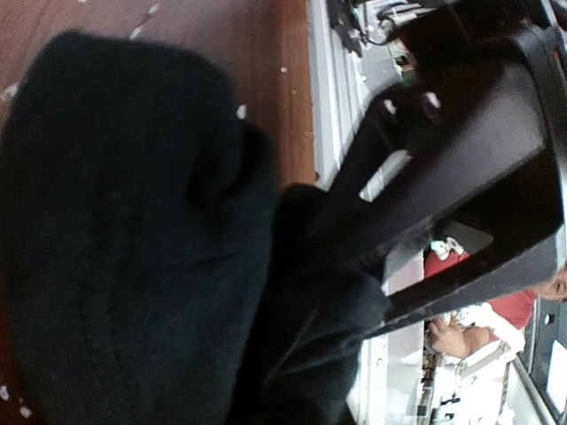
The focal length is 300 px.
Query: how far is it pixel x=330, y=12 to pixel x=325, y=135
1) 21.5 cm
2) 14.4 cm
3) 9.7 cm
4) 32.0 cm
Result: 2
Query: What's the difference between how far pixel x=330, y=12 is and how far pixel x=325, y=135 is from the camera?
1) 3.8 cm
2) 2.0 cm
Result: 1
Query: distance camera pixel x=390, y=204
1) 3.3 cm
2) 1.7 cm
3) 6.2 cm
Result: 3
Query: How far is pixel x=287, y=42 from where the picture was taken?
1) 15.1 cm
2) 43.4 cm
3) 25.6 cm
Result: 1
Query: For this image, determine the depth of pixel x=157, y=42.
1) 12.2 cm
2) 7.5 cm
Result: 2
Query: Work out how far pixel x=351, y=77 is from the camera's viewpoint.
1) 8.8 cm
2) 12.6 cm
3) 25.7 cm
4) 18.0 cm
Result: 3
